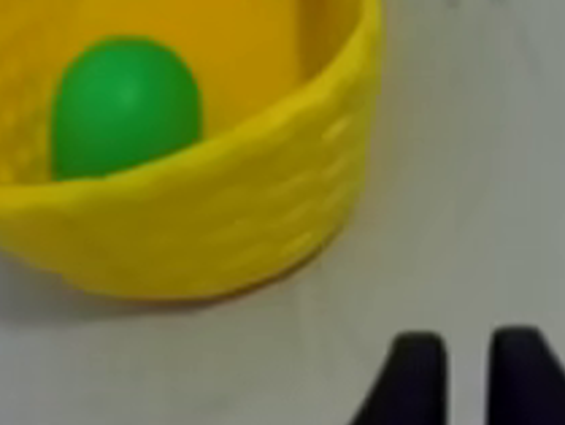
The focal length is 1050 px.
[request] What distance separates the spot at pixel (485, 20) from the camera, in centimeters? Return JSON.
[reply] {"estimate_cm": 48.6}
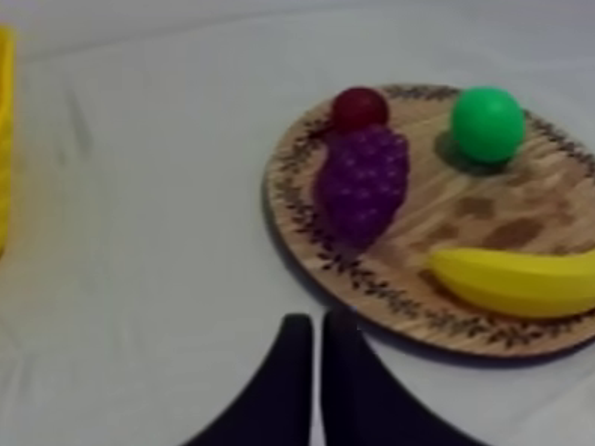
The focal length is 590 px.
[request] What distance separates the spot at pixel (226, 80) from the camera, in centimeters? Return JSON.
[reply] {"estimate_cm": 64.1}
